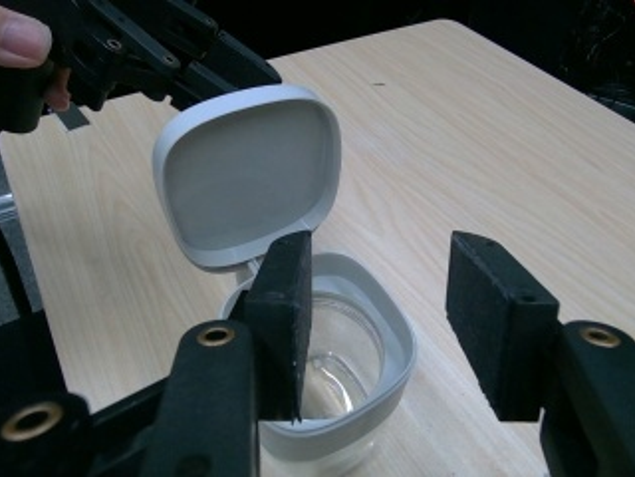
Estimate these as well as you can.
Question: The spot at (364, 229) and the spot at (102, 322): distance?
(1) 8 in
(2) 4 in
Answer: (1)

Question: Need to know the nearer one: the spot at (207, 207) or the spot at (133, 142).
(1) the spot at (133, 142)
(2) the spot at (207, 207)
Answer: (2)

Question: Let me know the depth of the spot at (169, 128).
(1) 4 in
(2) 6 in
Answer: (2)

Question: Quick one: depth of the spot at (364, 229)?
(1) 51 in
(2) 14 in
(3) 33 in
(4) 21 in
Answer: (2)

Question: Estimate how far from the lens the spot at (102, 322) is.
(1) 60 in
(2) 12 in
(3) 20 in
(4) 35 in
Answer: (2)

